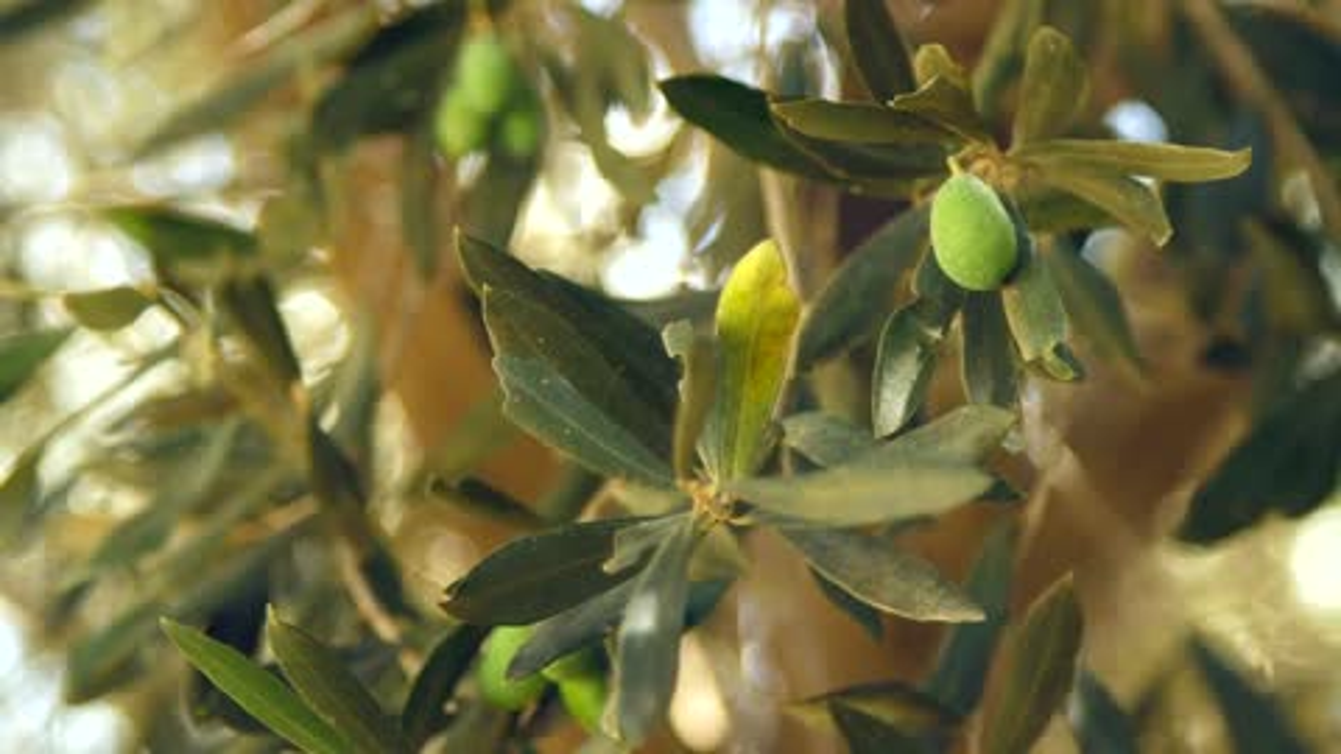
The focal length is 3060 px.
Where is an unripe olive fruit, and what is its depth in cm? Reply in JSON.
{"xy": [973, 233], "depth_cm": 55.3}
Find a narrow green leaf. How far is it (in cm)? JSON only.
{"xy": [867, 492], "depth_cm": 50.5}
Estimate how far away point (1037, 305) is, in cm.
55.5
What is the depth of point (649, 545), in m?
0.55
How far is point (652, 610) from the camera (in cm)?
51.7
